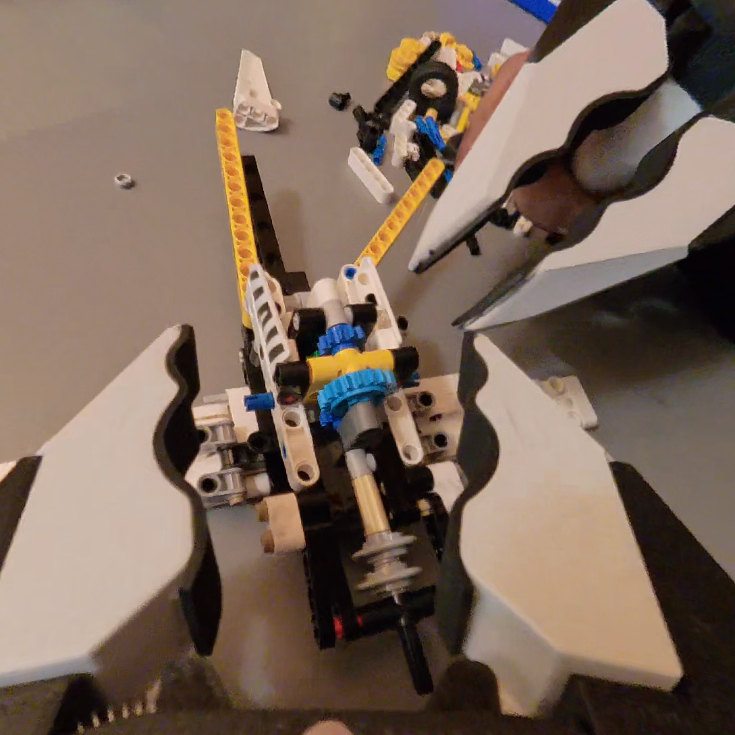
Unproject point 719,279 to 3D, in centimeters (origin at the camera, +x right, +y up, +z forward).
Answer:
(17.5, 4.3, 28.5)

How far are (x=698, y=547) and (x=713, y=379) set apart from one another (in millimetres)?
229

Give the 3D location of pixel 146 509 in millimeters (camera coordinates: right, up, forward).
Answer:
(-33, -21, 78)

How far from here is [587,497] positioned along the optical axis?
85 mm

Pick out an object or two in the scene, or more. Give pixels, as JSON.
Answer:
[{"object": "small grey ring", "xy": [125, 181]}]

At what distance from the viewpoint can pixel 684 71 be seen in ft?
0.585

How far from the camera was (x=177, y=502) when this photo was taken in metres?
0.079

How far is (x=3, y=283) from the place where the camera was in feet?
0.670

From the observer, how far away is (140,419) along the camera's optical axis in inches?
3.78

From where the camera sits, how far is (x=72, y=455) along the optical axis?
88 millimetres

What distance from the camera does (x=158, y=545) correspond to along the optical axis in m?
0.073

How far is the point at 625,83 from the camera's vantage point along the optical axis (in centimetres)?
15.8
